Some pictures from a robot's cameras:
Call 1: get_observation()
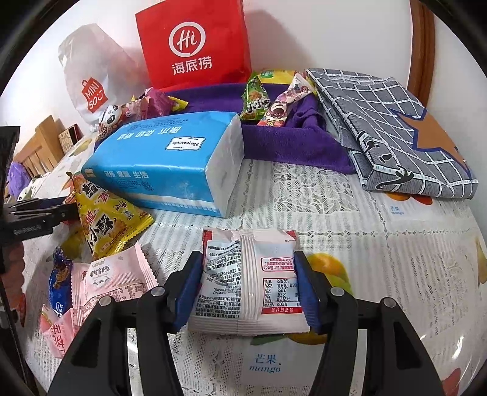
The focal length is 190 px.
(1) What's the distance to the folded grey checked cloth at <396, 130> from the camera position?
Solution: 19.9 centimeters.
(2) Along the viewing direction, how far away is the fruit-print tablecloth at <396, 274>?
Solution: 10.3 centimeters.
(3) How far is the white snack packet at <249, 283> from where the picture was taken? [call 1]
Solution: 9.8 centimeters.
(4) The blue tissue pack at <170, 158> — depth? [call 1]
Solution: 11.5 centimeters.
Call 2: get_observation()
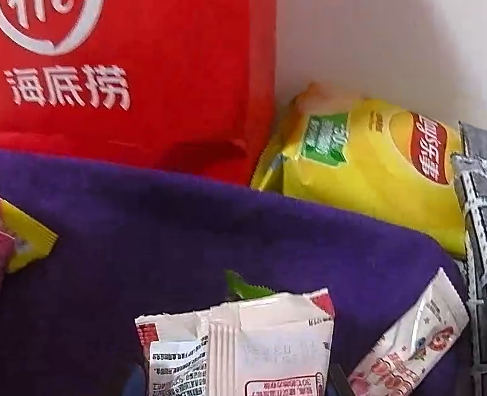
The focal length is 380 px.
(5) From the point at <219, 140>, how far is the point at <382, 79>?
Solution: 16.0 centimeters.
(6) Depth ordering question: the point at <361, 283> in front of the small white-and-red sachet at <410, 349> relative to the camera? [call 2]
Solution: No.
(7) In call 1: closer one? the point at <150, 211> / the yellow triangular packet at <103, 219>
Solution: The yellow triangular packet at <103, 219>.
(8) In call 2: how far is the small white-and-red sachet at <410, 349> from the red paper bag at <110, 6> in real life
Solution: 20.6 centimeters.
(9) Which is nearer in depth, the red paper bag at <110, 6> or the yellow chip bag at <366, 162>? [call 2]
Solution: The red paper bag.
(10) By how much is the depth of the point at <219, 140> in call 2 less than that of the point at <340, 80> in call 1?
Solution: 7.8 centimeters.
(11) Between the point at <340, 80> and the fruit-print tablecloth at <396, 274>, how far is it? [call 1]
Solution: 37.1 centimeters.
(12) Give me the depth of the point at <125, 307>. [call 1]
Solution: 6.4 centimeters.
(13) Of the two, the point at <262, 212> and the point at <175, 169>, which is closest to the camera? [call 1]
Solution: The point at <175, 169>.
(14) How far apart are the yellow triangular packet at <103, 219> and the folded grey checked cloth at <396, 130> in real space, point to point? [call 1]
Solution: 37.5 centimeters.
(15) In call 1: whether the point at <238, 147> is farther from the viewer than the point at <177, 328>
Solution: Yes.
